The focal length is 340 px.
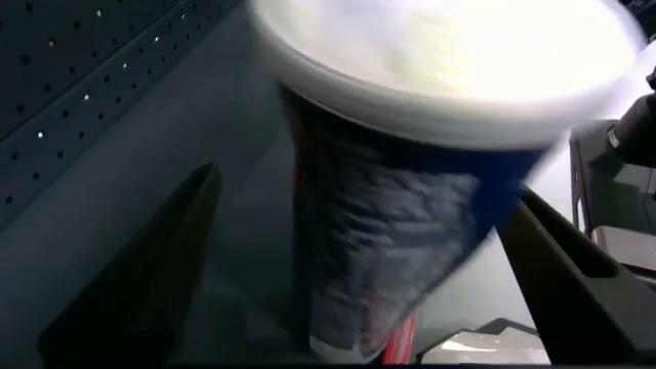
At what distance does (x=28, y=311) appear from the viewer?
0.732 ft

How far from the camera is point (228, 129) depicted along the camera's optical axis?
328 mm

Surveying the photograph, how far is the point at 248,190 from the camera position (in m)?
0.284

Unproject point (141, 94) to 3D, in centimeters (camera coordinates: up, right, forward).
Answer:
(10.3, -19.9, 35.6)

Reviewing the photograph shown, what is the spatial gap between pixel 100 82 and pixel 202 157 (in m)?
0.118

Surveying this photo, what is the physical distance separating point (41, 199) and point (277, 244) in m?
0.199

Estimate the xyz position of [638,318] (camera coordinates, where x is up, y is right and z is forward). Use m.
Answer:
(-0.026, 0.064, 0.069)

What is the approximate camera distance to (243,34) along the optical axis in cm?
43.9

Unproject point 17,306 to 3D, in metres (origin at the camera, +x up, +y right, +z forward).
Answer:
(-0.077, -0.208, 0.224)

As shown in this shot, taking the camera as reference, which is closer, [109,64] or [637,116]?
[109,64]

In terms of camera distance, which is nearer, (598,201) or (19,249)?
(19,249)

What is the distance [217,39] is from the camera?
43.0 cm

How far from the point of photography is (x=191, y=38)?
414mm

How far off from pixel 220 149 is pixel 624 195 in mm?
519

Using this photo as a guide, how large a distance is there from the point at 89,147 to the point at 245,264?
0.196 metres

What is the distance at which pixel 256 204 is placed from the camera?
0.903 ft

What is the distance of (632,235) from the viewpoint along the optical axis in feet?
1.326

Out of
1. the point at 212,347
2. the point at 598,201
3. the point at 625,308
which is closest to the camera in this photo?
the point at 625,308

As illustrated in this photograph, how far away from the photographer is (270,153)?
0.310 metres

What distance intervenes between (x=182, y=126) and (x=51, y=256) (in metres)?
0.152

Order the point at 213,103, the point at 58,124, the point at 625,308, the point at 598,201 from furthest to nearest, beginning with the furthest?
the point at 598,201, the point at 213,103, the point at 58,124, the point at 625,308
